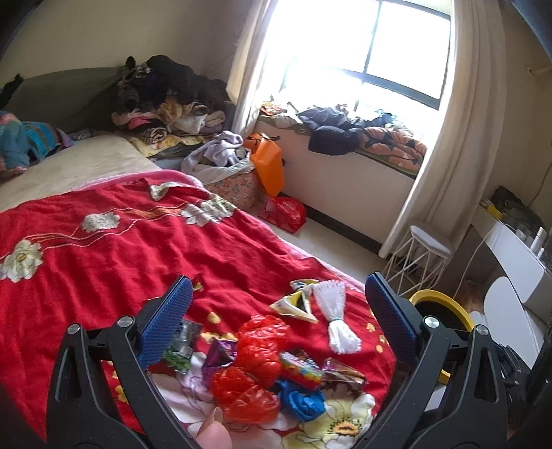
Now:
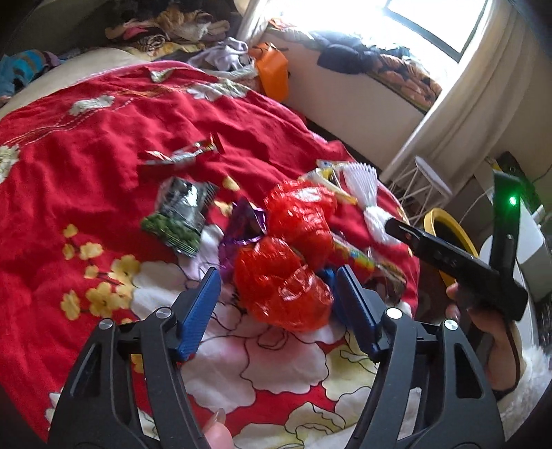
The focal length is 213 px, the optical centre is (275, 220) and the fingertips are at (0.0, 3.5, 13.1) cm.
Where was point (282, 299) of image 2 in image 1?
[237, 406]
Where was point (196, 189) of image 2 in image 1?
[186, 328]
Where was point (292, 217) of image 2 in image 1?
[248, 354]
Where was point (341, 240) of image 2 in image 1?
[296, 360]
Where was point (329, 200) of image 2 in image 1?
[282, 334]
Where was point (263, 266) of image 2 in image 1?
[227, 385]
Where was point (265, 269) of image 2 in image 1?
[228, 387]
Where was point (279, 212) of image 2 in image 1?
[241, 347]
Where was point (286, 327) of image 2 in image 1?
[242, 421]
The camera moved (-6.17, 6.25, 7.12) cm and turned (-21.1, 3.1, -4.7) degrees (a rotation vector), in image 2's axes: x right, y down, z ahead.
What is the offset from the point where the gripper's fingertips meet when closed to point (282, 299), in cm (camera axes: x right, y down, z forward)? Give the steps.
Match in image 1: (237, 406)
Lens distortion: too large to triangulate
Estimated depth ≈ 12.2 cm
Right of the camera ≈ 0.4 cm
Down from the camera ≈ 4.8 cm
Offset = (right, down, depth) − fingertips = (0.4, 4.8, 12.2) − (0.0, 3.5, 13.1) = (0.4, 1.3, -0.9) cm
Would the fingertips close on that exact spot? maybe
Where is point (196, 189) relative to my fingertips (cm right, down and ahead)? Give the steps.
Match in image 1: (186, 328)
Lens distortion: too large to triangulate
Estimated depth ≈ 17.6 cm
Right of the camera ≈ -6.9 cm
Down from the camera ≈ -2.7 cm
Offset = (right, down, depth) − fingertips = (-6.9, -2.7, 17.6) − (0.0, 3.5, 13.1) = (-6.9, -6.2, 4.5) cm
Would the fingertips close on that exact spot? no
